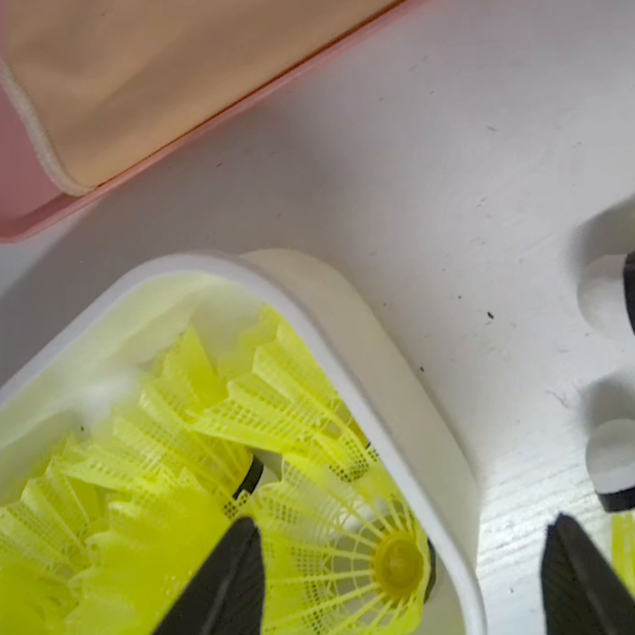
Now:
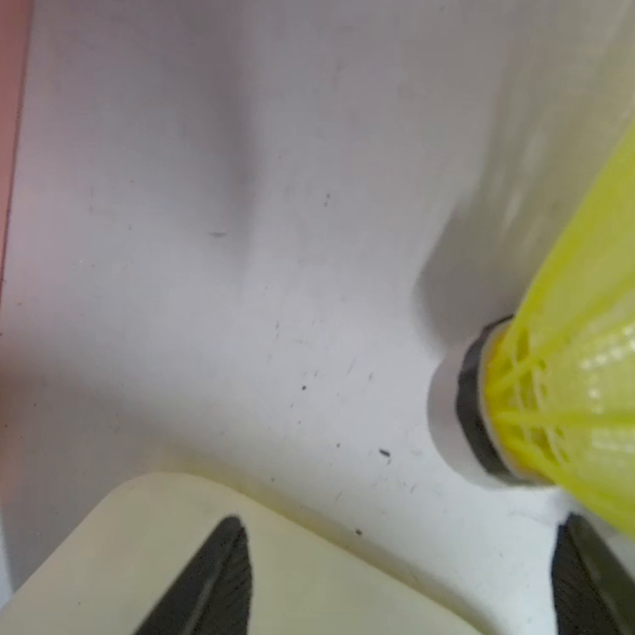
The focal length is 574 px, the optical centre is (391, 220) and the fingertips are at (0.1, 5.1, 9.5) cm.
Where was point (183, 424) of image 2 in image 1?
[348, 233]
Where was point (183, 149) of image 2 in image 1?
[512, 72]
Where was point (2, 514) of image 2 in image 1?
[76, 227]
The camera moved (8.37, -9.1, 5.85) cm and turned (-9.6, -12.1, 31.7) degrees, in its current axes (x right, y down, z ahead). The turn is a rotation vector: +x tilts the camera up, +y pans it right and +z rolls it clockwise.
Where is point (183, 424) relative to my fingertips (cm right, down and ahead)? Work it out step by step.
In image 1: (348, 233)
Lens distortion: small
Without the rotation = (348, 233) rotated by (9.6, 12.1, -31.7) degrees = (451, 128)
Parallax in y = 128 - 424 = -296 px
Pixels from centre = 128 - 220 = -92 px
Depth = (focal length * move down - pixels from centre * move ahead) / parallax = (574 * (-9.1) - (-92) * 5.85) / (-296) = (-5223.4 - (-538.2)) / (-296) = -4685.2 / (-296) = 15.8 cm
Right of the camera ~ -5.8 cm
Down from the camera ~ 5.3 cm
From the fingertips = (right, down, depth) - fingertips = (-5.8, 5.3, 15.8) - (0.1, 5.1, 9.5) = (-5.9, 0.2, 6.3) cm
Would the fingertips close on that exact spot? no
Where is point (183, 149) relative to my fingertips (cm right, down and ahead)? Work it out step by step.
In image 1: (512, 72)
Lens distortion: small
Without the rotation = (512, 72) rotated by (9.6, 12.1, -31.7) degrees = (514, -126)
Parallax in x = 514 - 183 = 331 px
Pixels from centre = 514 - 391 = 123 px
Depth = (focal length * move right - pixels from centre * move ahead) / parallax = (574 * 8.37 - 123 * 5.85) / 331 = (4804.38 - 719.55) / 331 = 4084.83 / 331 = 12.3 cm
Right of the camera = (x - centre x) * depth / focal length = (183 - 391) * 12.3 / 574 = -4.5 cm
Down from the camera = (y - centre y) * depth / focal length = (149 - 220) * 12.3 / 574 = -1.5 cm
From the fingertips = (right, down, depth) - fingertips = (-4.5, -1.5, 12.3) - (0.1, 5.1, 9.5) = (-4.6, -6.6, 2.8) cm
Would the fingertips close on that exact spot? no
